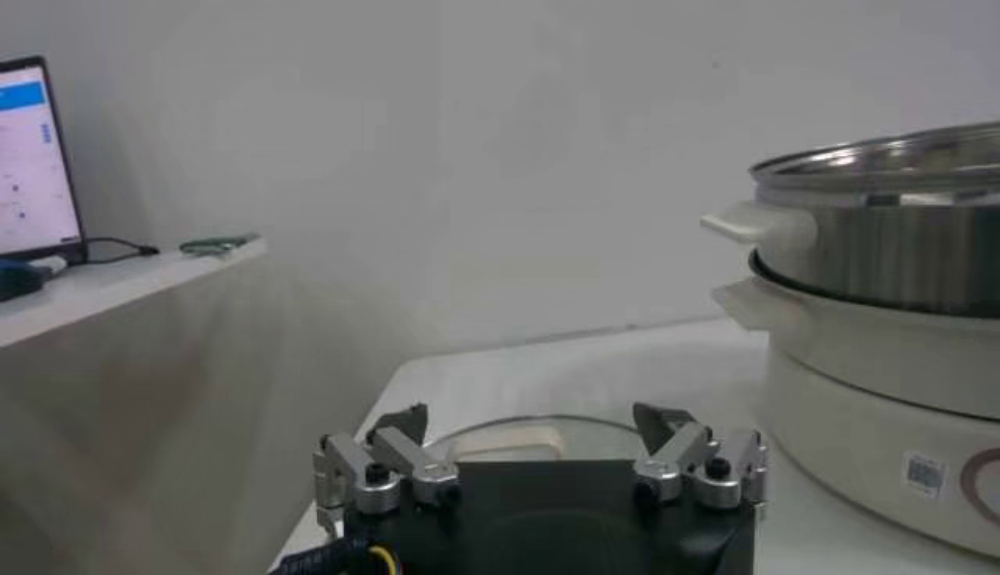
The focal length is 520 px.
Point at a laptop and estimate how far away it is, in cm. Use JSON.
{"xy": [35, 158], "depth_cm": 64.9}
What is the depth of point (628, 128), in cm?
64.3
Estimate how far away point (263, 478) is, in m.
0.85
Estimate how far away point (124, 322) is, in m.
0.79
